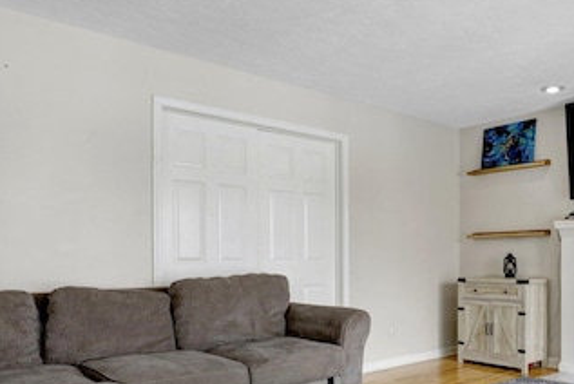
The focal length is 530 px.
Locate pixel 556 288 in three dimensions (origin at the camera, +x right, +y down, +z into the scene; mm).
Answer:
(2496, 885, 4458)

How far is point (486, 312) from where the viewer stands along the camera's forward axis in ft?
15.0

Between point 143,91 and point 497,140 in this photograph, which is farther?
point 497,140

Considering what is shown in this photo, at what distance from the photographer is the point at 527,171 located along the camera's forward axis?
16.0 ft

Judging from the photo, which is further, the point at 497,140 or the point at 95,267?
the point at 497,140

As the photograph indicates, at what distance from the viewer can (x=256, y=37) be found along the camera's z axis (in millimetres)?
3607

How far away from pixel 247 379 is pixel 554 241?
3.25 meters

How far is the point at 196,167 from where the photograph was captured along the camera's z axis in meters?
4.07

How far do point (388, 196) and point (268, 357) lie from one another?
8.01 ft

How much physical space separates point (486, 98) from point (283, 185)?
192 cm

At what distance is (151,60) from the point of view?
3932mm

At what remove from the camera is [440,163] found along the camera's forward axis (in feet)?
17.9

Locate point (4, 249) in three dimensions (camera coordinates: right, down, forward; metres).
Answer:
(-1.53, 0.35, 3.37)

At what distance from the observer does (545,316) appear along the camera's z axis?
14.6 ft

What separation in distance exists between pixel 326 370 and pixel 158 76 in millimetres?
2258

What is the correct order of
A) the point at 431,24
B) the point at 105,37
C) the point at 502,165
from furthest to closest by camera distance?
the point at 502,165
the point at 105,37
the point at 431,24

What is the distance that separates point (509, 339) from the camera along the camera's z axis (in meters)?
4.30

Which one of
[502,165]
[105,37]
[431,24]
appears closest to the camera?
[431,24]

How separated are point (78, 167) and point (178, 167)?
63 centimetres

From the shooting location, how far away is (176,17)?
341 centimetres

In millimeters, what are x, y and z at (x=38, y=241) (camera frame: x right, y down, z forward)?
(-1394, 317, 3451)

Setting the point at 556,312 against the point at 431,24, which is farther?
the point at 556,312

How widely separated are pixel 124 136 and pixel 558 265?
371 cm
